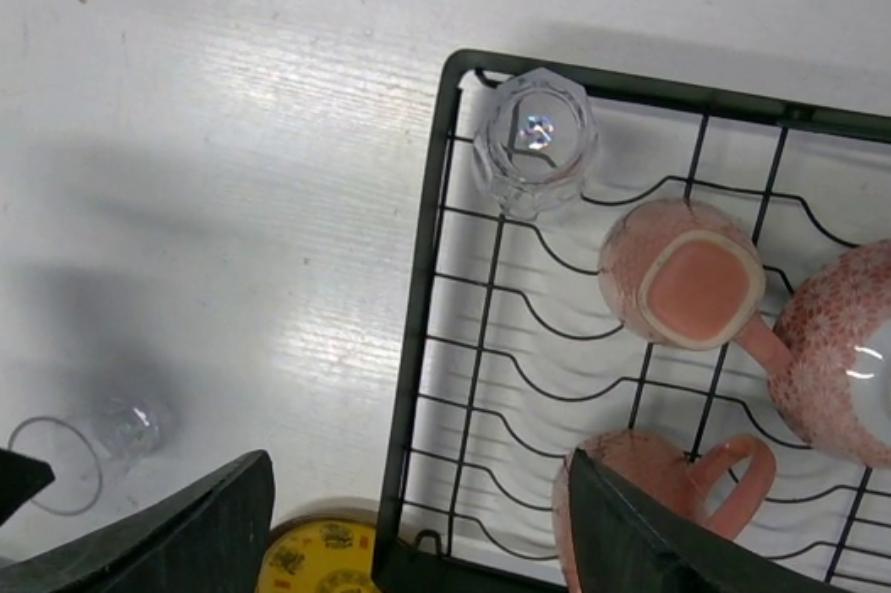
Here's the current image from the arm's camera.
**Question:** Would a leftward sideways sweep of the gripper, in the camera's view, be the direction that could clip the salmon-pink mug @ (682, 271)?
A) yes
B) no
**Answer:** B

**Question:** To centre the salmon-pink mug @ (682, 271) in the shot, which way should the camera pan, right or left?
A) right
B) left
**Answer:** A

